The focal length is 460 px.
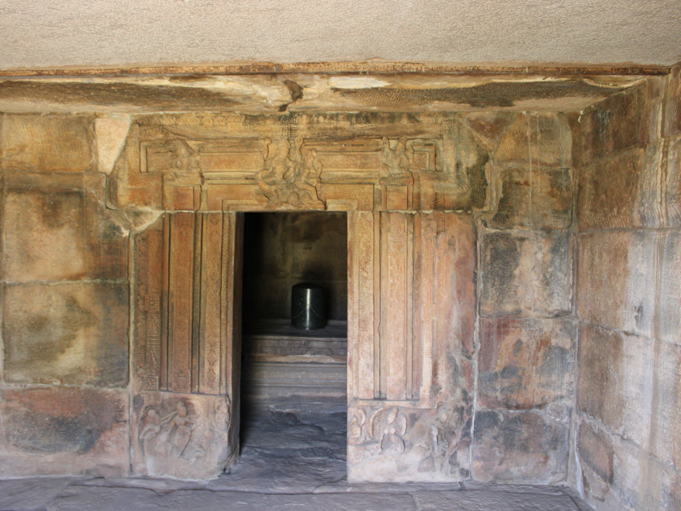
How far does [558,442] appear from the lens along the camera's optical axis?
3.15m

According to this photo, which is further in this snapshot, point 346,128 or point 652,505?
point 346,128

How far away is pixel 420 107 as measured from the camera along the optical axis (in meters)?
3.01

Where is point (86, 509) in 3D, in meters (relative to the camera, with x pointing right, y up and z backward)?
(-1.57, -1.56, -2.80)

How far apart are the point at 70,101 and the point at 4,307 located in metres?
1.50

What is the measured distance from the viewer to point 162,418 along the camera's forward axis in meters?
3.20

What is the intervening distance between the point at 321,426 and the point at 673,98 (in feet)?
11.4

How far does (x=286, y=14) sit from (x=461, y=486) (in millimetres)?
2985

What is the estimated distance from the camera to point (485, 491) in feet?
10.0

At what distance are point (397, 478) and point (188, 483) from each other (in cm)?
142

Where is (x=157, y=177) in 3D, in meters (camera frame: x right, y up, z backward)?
(-1.28, 0.55, -3.19)

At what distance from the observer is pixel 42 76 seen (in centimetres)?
239

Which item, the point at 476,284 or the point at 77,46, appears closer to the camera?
the point at 77,46

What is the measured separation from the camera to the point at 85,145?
318 cm

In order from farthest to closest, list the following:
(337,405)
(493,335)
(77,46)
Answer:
(337,405), (493,335), (77,46)

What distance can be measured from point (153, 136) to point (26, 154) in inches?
35.1

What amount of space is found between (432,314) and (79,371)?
8.17 feet

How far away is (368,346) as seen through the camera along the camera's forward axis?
10.4 ft

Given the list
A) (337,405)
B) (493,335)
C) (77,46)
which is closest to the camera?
(77,46)

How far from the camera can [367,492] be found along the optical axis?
3059 mm

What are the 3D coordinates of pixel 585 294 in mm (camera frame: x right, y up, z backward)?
(1572, -251, -3014)

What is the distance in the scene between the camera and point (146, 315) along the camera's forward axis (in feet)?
10.5

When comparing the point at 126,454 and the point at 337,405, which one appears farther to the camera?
the point at 337,405
